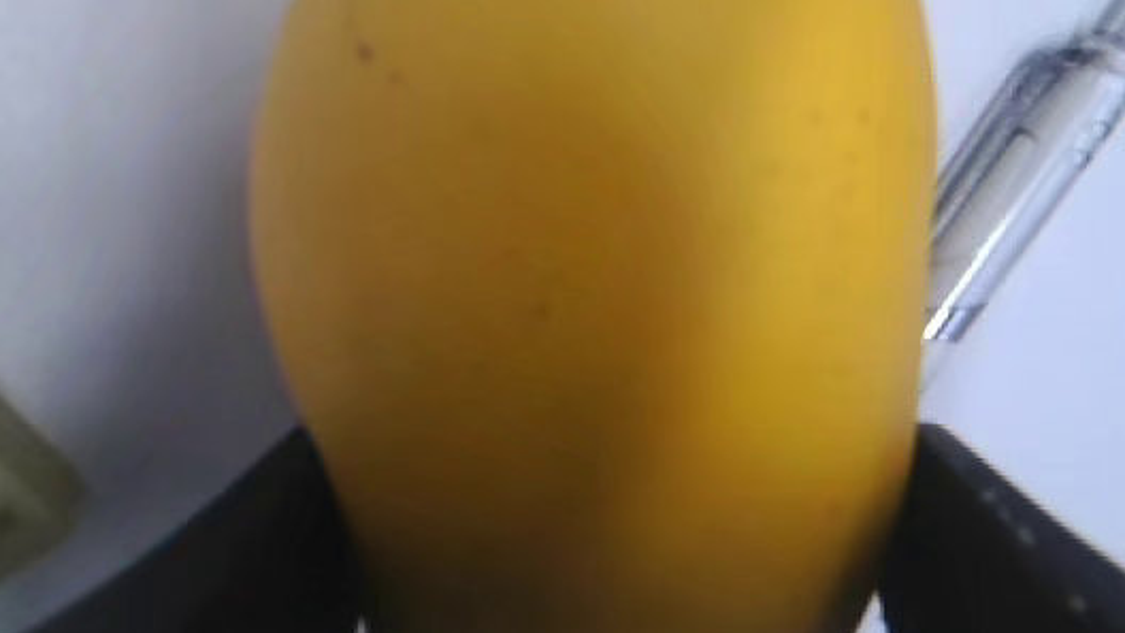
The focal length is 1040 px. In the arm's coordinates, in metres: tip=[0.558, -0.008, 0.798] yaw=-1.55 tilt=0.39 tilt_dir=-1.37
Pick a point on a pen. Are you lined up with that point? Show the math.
Pen: pixel (1068, 94)
Spot straight below the gripper: (616, 490)
Offset right in the picture: about 0.069 m
Offset up in the picture: about 0.040 m
Picture right, in the arm's axes = (cos(yaw), sin(yaw)) = (cos(-1.55), sin(-1.55)) = (0.021, -1.000)
Picture up, in the arm's axes = (-sin(yaw), cos(yaw)) = (1.000, 0.021)
Move = offset right * picture right + offset up * picture up = 0.069 * (0.021, -1.000) + 0.040 * (1.000, 0.021) = (0.041, -0.068) m
Goal = tip + move = (0.558, -0.008) + (0.041, -0.068) = (0.599, -0.076) m
Distance to move = sqrt(0.041^2 + (-0.068)^2) = 0.079 m
Lined up (within 0.02 m)? 0.079 >= 0.02, so no
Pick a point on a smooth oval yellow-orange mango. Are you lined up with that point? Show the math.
Smooth oval yellow-orange mango: pixel (593, 145)
Spot straight below the gripper: (616, 490)
Offset right in the picture: about -0.016 m
Offset up in the picture: about 0.049 m
Picture right, in the arm's axes = (cos(yaw), sin(yaw)) = (cos(-1.55), sin(-1.55)) = (0.021, -1.000)
Picture up, in the arm's axes = (-sin(yaw), cos(yaw)) = (1.000, 0.021)
Move = offset right * picture right + offset up * picture up = -0.016 * (0.021, -1.000) + 0.049 * (1.000, 0.021) = (0.049, 0.017) m
Goal = tip + move = (0.558, -0.008) + (0.049, 0.017) = (0.607, 0.009) m
Distance to move = sqrt(0.049^2 + 0.017^2) = 0.052 m
Lined up (within 0.02 m)? 0.052 >= 0.02, so no
